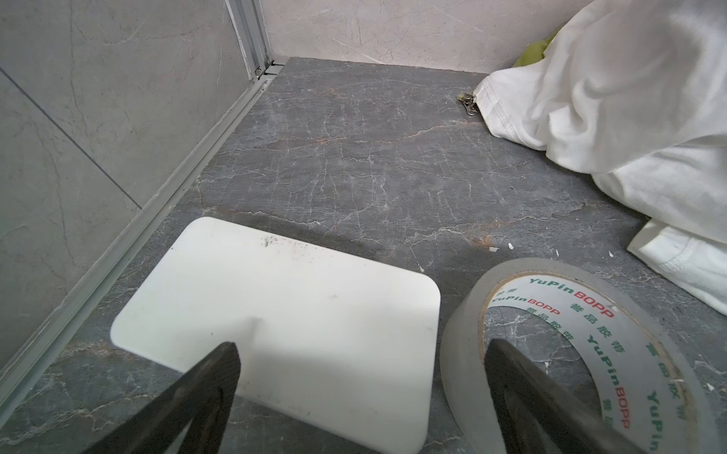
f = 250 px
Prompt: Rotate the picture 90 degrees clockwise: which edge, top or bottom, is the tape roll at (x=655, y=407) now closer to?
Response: bottom

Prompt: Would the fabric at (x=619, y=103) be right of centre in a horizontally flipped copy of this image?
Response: no

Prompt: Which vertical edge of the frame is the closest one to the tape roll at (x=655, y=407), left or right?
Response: right

